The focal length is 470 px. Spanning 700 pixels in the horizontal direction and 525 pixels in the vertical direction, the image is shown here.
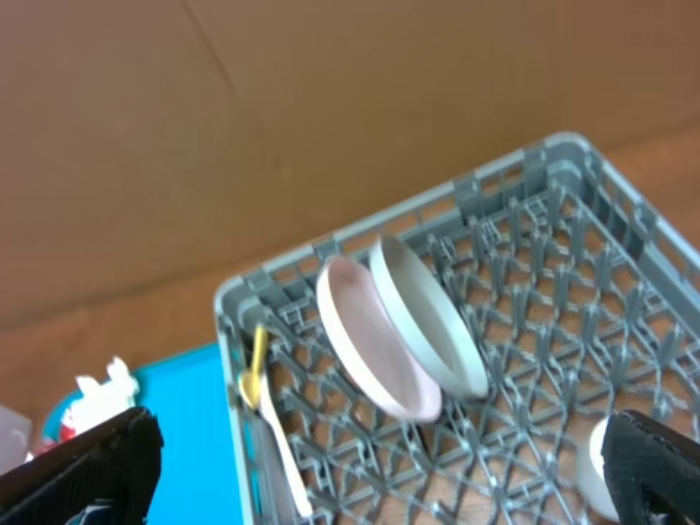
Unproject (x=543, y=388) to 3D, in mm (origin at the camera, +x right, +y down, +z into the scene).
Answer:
(208, 136, 495)

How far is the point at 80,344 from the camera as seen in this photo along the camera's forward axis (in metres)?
0.768

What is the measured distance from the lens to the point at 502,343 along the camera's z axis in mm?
533

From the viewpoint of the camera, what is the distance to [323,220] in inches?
28.24

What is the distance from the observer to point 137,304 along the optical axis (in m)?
0.781

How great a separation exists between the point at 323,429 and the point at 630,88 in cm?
57.5

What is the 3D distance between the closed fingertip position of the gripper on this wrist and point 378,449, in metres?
0.452

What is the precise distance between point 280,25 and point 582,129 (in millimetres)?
420

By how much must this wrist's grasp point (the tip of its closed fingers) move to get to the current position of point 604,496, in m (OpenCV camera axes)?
(0.194, 0.149, 0.262)

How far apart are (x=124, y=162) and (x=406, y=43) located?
14.56 inches

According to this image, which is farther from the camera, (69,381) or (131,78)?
(69,381)

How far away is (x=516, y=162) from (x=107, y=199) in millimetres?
533

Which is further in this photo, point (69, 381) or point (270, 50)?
point (69, 381)

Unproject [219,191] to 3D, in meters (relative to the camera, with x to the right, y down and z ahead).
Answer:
(-0.175, -0.096, 0.653)

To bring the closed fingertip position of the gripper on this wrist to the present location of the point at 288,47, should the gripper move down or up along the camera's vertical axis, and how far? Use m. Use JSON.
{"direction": "up", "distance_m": 0.263}

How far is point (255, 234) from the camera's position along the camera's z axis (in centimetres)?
72.6

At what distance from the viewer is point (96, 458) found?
0.077 m

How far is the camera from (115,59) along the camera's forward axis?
497 mm

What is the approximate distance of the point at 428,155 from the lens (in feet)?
2.098

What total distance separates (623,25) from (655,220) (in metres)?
0.236

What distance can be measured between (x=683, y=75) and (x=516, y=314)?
0.388 m

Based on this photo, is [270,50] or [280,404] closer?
[270,50]

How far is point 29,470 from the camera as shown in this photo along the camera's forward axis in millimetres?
69

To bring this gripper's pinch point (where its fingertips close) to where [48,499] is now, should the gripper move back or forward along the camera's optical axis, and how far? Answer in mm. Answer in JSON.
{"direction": "back", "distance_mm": 28}

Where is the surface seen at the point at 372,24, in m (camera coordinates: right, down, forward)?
(0.024, -0.250, 0.493)

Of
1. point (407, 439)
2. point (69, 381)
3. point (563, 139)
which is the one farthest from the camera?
point (69, 381)

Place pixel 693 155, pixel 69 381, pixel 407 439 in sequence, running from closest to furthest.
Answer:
pixel 407 439
pixel 693 155
pixel 69 381
